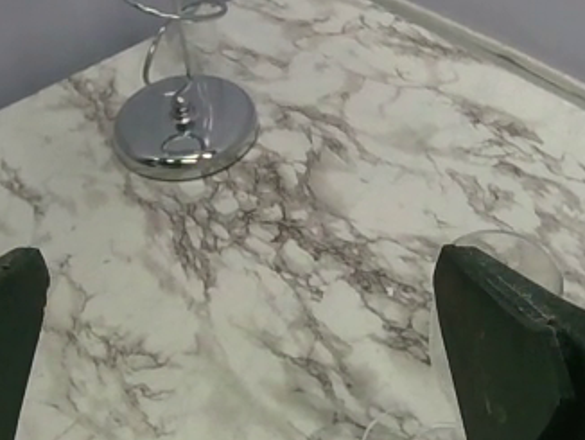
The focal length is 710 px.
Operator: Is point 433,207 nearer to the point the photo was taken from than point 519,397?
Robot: No.
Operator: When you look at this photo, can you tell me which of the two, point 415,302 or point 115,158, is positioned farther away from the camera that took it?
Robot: Point 115,158.
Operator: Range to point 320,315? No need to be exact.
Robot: 56cm.
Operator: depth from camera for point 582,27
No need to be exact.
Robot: 71cm.
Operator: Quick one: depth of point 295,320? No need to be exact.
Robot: 56cm.
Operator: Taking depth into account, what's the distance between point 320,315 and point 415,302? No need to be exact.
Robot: 8cm.
